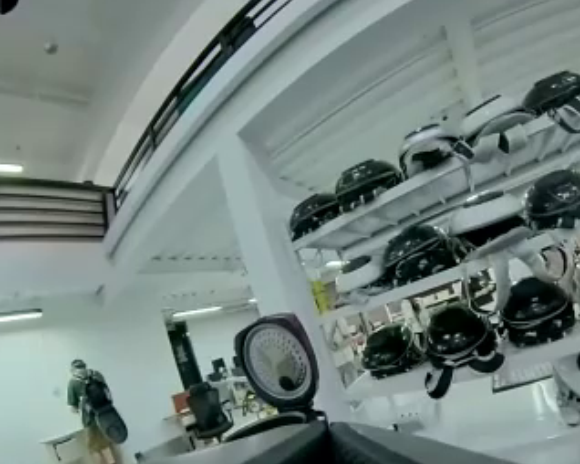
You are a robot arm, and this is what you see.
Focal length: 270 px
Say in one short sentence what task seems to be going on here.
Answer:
No clear handling task is visible, as the gripper doesn't seem to be holding anything and the view is of a room with storage shelves.
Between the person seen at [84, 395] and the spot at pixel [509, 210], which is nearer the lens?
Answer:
The spot at pixel [509, 210]
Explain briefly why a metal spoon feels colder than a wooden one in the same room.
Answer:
Metal conducts heat away from your hand faster than wood does.
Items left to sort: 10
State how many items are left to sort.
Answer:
10 items
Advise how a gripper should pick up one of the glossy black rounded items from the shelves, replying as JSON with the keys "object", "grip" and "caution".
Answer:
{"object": "glossy black rounded item on a shelf", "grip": "hold it firmly by its sides and lift it slowly", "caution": "keep any loose straps or loops from snagging and avoid scratching the shiny surface"}
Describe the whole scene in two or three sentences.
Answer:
The tilted view shows a bright, white indoor space with an upper level edged by a dark railing. On the right, white shelves hold rows of rounded black and white items, and a round, light-faced object in a dark frame stands near the bottom centre. At the lower left, someone carrying a dark bag stands near a desk, with an office chair further along.
